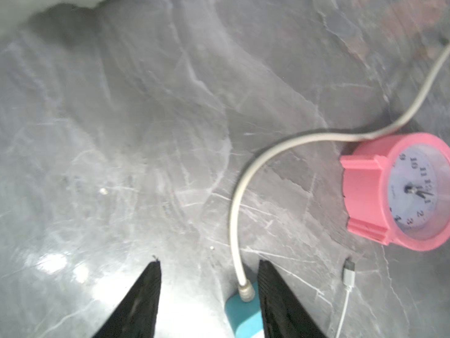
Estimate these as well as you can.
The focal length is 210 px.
Question: If the robot pushed the pink clock sideways toward the teal cube adapter, would it push to the left or right, as seen by the camera?
Answer: left

Question: With respect to the pink clock, does a rightward slide of the gripper in the camera image move it away from it or toward it?
Answer: toward it

Question: If y grows downward from the top of the photo, does the teal cube adapter have a bigger y than the pink clock?
Answer: yes

